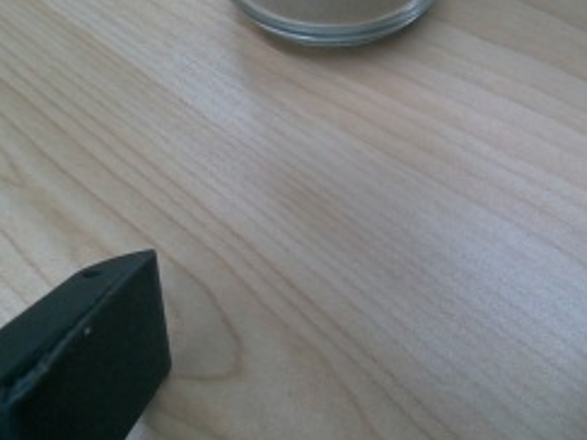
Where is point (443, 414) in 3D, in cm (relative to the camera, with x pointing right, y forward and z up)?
(2.4, 8.1, -3.1)

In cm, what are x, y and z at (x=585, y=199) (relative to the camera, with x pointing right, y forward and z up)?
(5.7, 9.5, 0.4)

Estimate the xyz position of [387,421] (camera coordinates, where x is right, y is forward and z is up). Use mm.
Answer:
(15, 82, -32)

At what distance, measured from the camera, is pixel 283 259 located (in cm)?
9.7

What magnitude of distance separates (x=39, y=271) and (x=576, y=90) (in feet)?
0.372

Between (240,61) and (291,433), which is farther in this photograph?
(240,61)

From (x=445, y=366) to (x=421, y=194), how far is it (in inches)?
1.31

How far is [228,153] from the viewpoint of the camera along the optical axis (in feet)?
0.360

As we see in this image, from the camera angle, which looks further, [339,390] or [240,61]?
[240,61]

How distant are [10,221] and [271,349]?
57 millimetres

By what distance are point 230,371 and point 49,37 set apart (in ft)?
0.301

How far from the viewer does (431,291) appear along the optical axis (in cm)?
9.1

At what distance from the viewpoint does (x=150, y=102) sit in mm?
118

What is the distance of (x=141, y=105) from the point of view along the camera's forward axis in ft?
0.388

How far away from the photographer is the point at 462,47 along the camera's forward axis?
11.7cm

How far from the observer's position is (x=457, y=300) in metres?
0.089

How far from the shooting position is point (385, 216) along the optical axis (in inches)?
3.89

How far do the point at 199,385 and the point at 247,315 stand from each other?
1.4cm

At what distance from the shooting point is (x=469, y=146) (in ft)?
0.341

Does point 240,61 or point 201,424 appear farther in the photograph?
point 240,61
